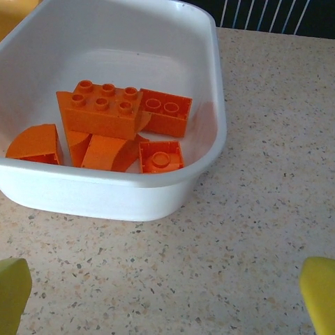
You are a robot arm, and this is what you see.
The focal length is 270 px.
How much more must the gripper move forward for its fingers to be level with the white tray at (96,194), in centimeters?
approx. 5.6 cm
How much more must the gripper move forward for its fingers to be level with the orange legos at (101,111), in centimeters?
approx. 11.1 cm
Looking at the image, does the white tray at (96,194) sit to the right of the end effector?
no
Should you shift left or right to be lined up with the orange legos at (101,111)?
left
